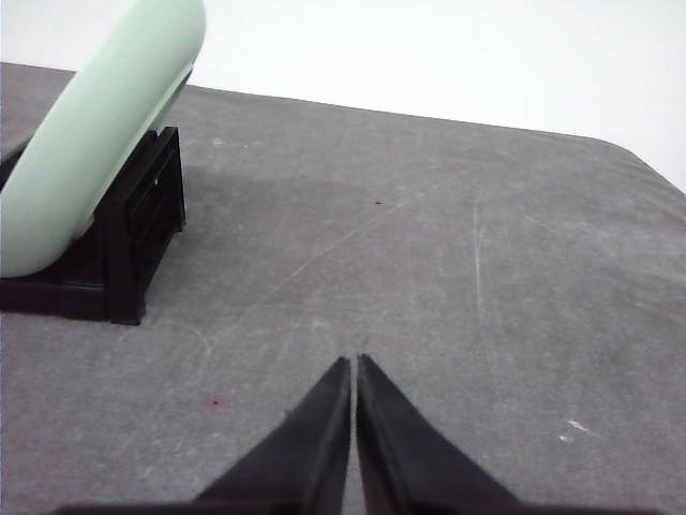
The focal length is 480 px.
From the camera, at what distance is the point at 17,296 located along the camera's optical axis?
0.273m

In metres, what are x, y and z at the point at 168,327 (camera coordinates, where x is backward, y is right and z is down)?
(-0.287, -0.108, 0.042)

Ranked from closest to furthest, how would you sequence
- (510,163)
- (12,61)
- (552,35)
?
(510,163), (552,35), (12,61)

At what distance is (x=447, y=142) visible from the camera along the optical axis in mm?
622

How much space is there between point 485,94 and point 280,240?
427mm

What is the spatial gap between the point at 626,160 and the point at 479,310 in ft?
1.493

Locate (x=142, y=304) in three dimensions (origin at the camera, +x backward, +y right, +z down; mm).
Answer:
(-288, -125, 28)

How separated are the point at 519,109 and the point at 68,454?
650 mm

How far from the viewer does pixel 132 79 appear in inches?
8.32

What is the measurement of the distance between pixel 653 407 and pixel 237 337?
245mm

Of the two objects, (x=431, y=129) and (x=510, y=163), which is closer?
(x=510, y=163)

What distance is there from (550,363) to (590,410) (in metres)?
0.036

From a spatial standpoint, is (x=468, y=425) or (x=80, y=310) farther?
(x=80, y=310)

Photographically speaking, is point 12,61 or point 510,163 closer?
point 510,163

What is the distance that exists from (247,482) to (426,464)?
1.10 inches

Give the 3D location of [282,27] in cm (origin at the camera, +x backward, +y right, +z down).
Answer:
(-63.1, -9.0, -29.6)

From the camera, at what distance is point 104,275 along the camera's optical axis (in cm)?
26.9

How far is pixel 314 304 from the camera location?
1.050ft

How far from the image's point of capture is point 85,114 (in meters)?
0.197

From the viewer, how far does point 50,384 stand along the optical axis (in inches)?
9.60

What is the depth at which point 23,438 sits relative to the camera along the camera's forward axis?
218 mm

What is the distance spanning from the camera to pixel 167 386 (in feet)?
0.825

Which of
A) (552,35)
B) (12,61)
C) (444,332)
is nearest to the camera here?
(444,332)
